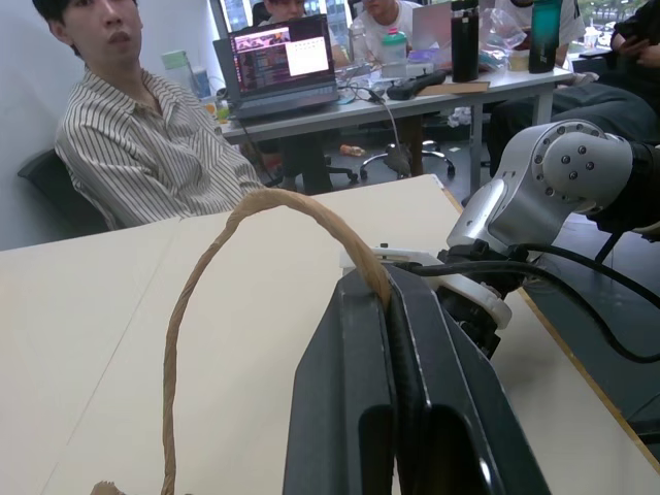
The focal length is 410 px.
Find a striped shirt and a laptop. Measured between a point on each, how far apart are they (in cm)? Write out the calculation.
Striped shirt: at (145, 165), depth: about 88.4 cm
Laptop: at (278, 67), depth: about 128.1 cm
Offset across the image: about 45.8 cm
Depth offset = 128.1 - 88.4 = 39.7 cm
Distance = sqrt(offset across the image^2 + depth offset^2) = sqrt(45.8^2 + 39.7^2) = 60.6 cm
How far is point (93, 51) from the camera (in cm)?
84.7
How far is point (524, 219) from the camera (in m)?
0.282
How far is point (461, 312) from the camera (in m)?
0.265
